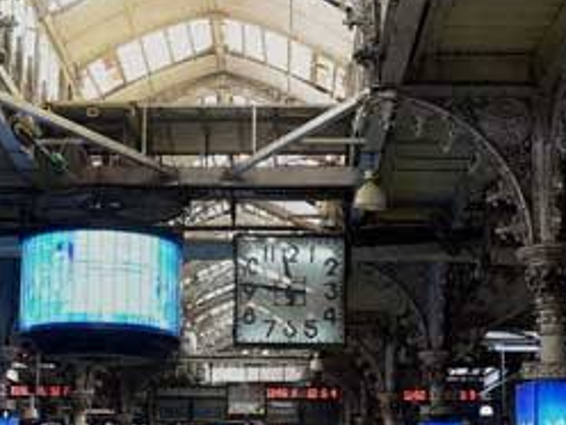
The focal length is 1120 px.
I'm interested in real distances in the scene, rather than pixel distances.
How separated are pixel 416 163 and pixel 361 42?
3.90 m

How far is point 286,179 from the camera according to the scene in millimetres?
15220

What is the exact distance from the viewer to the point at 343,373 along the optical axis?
40.2 meters

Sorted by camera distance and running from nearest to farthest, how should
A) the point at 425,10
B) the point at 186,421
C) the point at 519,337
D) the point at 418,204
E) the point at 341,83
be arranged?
the point at 425,10 → the point at 418,204 → the point at 341,83 → the point at 519,337 → the point at 186,421

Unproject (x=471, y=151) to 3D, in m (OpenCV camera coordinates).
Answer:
(2.19, -0.69, 13.43)

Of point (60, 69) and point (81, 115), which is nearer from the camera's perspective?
point (81, 115)

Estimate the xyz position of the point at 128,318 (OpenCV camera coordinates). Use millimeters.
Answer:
(-1989, 1368, 14375)

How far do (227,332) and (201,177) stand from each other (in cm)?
2608

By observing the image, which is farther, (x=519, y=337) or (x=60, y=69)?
(x=519, y=337)

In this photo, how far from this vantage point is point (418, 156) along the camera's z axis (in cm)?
1564

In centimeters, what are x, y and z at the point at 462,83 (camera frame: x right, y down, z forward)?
(191, -137, 1241)

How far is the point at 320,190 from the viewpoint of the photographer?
15.5 meters

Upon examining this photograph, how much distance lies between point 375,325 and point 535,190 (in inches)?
630

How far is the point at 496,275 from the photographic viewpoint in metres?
19.5

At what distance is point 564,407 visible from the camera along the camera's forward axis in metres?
11.7

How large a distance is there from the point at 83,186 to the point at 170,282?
191 centimetres

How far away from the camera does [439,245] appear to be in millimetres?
16947

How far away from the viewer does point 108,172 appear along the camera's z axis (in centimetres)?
1570

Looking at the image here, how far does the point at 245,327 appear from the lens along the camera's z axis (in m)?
14.4

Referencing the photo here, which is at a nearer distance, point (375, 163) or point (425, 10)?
point (425, 10)

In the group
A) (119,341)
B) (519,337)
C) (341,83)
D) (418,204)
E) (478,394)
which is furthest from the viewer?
(478,394)

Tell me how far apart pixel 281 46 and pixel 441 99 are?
978cm

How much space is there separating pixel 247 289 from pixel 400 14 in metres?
5.03
